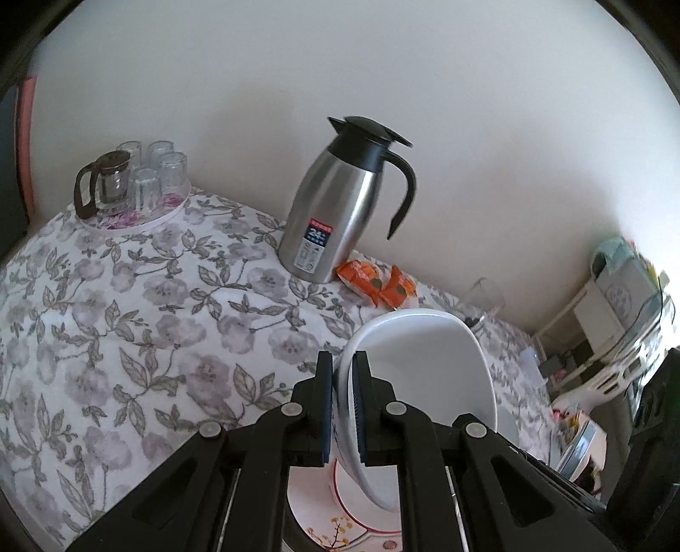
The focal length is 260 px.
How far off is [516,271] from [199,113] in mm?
852

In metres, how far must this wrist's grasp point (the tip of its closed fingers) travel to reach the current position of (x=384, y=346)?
0.037

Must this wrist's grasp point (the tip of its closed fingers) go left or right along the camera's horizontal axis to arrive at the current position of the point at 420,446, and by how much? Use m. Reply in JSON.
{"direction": "right", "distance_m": 0.022}

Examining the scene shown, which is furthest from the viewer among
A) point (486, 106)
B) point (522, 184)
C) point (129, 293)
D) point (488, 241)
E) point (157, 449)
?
point (488, 241)

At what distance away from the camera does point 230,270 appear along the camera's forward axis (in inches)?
15.53

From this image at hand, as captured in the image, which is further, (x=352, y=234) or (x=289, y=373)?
(x=352, y=234)

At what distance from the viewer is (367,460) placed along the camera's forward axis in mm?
63

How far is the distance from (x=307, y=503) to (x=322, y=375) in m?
0.183

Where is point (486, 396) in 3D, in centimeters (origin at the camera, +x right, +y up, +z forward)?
(9.6, -6.8, 14.1)

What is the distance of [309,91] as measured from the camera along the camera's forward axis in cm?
37.9

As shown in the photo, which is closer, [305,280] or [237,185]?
[305,280]

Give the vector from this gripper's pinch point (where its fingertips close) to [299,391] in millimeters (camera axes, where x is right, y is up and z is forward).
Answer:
(-14, -1, -41)

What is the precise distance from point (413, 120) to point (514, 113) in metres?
0.223

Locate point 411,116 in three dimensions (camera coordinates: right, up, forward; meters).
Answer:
(0.134, 0.327, 0.394)

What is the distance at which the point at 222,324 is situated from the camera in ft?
1.077

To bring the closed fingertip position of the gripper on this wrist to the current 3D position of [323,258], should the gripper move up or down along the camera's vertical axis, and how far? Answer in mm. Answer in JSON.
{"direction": "up", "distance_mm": 89}

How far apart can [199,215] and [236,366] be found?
324 mm

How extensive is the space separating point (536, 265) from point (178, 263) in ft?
2.662

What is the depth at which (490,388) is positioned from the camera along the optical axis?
14.1 centimetres

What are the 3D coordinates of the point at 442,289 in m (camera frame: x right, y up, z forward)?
(0.266, 0.007, 0.637)

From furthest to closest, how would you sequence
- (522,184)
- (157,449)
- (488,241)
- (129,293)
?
1. (488,241)
2. (522,184)
3. (129,293)
4. (157,449)

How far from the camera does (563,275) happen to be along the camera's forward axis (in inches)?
21.84

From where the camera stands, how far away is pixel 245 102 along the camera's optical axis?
394 millimetres

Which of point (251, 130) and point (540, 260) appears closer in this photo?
point (251, 130)

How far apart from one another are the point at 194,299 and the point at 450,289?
0.580 meters

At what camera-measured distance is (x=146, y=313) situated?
0.284 m

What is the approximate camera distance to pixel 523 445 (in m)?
0.366
